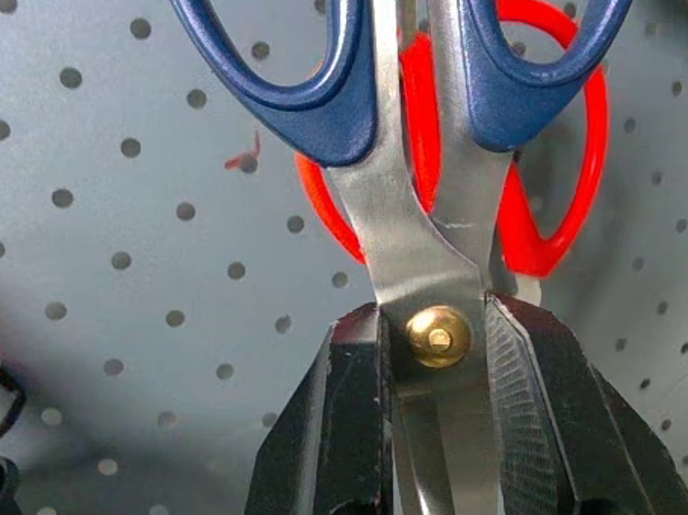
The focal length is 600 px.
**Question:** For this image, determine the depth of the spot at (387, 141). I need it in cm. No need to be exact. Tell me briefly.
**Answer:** 9 cm, roughly.

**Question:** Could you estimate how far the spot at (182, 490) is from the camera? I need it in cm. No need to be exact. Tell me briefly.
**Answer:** Roughly 22 cm from the viewpoint.

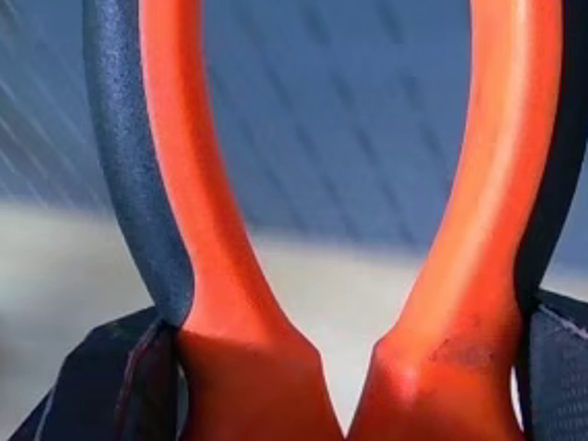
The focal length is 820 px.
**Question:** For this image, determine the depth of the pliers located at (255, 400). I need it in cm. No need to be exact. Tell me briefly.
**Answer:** 8 cm, roughly.

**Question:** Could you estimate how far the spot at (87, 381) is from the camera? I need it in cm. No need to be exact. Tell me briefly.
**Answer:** Roughly 7 cm from the viewpoint.

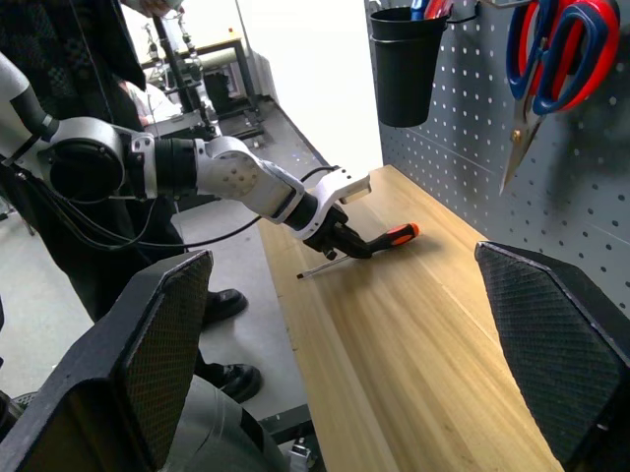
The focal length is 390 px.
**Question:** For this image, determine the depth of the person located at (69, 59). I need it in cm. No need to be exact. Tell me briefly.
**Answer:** 69 cm, roughly.

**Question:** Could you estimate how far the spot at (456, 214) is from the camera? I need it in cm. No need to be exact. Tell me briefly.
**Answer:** Roughly 58 cm from the viewpoint.

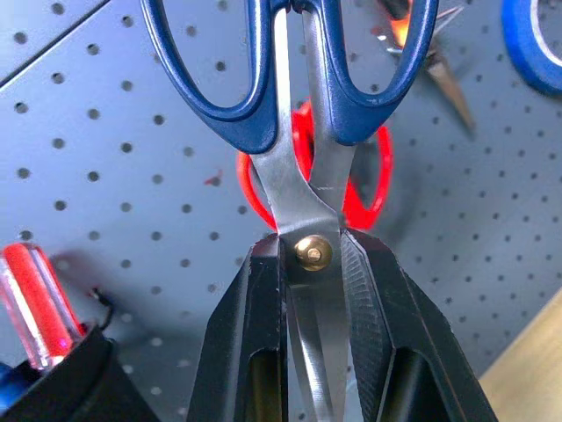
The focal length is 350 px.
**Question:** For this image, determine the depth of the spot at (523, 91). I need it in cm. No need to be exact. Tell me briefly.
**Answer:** 25 cm, roughly.

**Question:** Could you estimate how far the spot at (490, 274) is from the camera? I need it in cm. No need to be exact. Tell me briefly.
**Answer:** Roughly 27 cm from the viewpoint.

